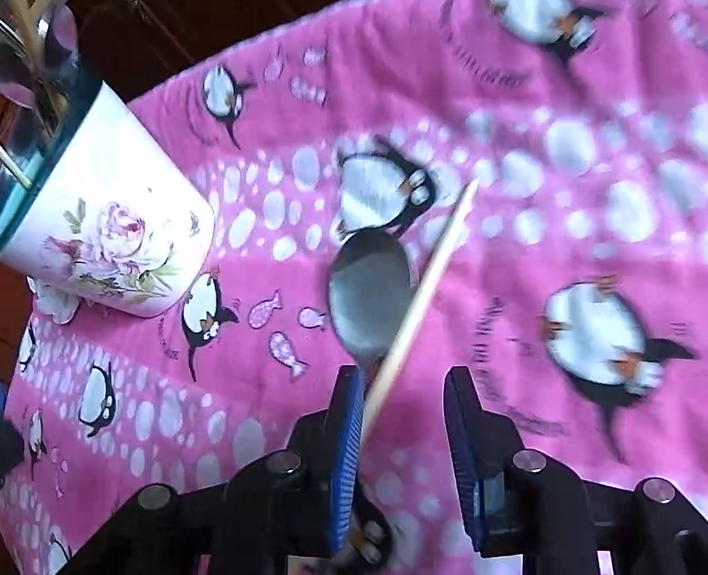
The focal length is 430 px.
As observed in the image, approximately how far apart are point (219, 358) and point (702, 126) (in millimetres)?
237

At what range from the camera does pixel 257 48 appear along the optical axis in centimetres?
22.5

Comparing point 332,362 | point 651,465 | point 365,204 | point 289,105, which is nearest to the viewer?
point 651,465

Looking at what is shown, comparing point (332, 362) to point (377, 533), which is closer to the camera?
point (377, 533)

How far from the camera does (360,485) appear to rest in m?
0.142

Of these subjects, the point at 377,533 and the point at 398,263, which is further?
the point at 398,263

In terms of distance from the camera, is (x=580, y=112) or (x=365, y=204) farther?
(x=365, y=204)

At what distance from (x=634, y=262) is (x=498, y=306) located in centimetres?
5.2

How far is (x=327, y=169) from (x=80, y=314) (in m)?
0.244

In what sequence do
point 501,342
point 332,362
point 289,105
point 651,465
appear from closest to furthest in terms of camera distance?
point 651,465, point 501,342, point 332,362, point 289,105

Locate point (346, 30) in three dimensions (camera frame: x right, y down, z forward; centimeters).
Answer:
(-0.6, -13.1, 19.1)

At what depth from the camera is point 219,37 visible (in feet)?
2.900

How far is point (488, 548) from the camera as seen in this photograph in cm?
6.7

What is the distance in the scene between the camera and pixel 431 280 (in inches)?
6.34

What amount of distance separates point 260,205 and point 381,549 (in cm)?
18.2

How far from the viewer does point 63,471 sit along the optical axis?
235 mm

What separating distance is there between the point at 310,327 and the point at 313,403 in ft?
0.110

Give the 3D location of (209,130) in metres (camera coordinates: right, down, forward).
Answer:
(-0.097, -0.102, 0.259)

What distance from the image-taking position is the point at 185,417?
0.197 m

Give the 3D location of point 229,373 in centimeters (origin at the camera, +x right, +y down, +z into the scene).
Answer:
(-5.9, 4.0, 19.4)

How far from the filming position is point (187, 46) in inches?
36.14

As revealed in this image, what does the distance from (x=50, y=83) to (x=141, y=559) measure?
206mm

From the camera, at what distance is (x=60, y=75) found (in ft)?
0.505
